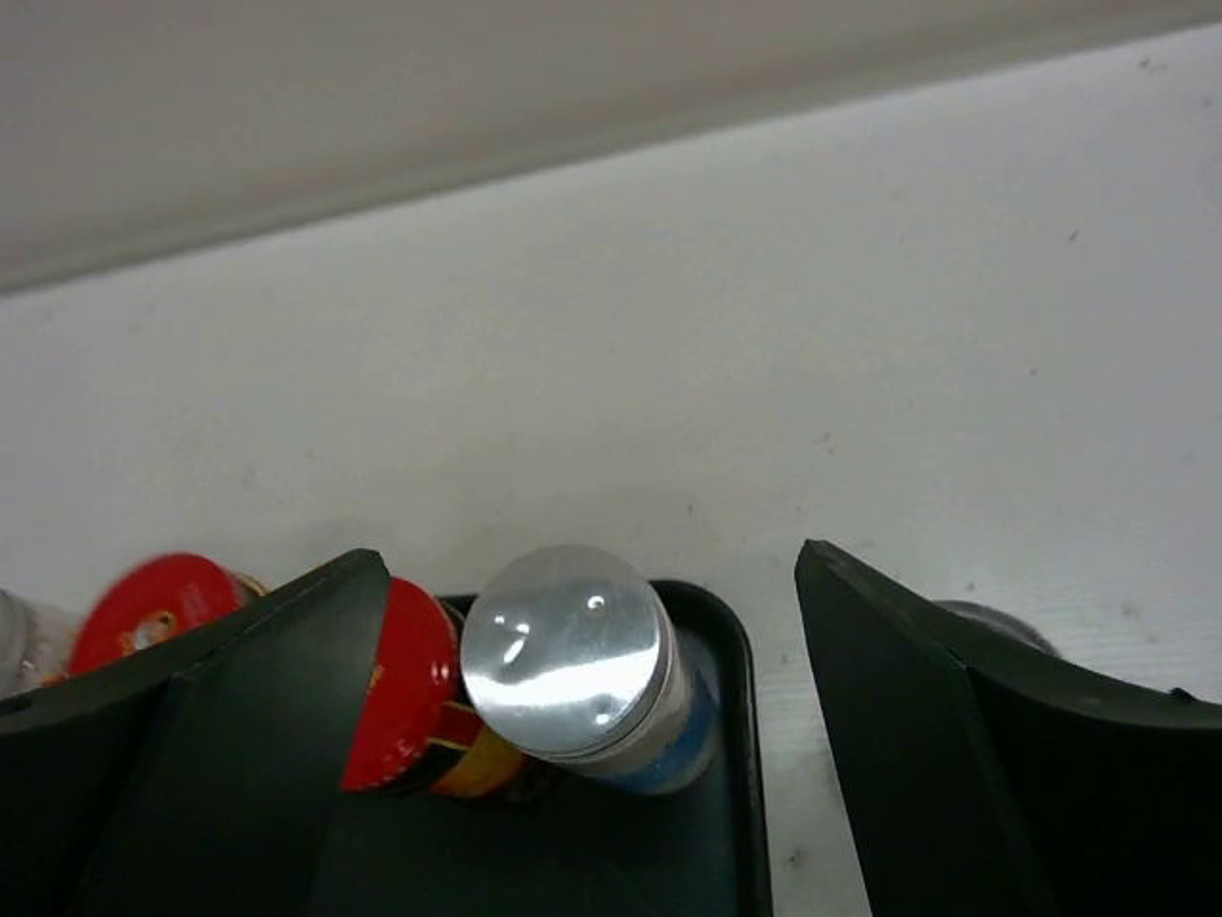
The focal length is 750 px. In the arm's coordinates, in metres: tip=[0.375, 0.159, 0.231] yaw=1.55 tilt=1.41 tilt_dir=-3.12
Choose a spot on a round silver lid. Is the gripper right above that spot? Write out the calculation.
Round silver lid: pixel (566, 639)
Going straight down, the gripper lands at: (653, 649)
Offset right in the picture ≈ -0.024 m
Offset up in the picture ≈ 0.004 m
Picture right, in the arm's axes = (cos(yaw), sin(yaw)) = (cos(1.55), sin(1.55)) = (0.021, 1.000)
Picture up, in the arm's axes = (-sin(yaw), cos(yaw)) = (-1.000, 0.021)
Move = offset right × picture right + offset up × picture up = -0.024 × (0.021, 1.000) + 0.004 × (-1.000, 0.021) = (-0.005, -0.024) m
Goal = tip + move = (0.375, 0.159) + (-0.005, -0.024) = (0.370, 0.135) m
Distance to move = √((-0.005)² + (-0.024)²) = 0.025 m
Lined up (within 0.02 m)? 0.025 ≥ 0.02, so no
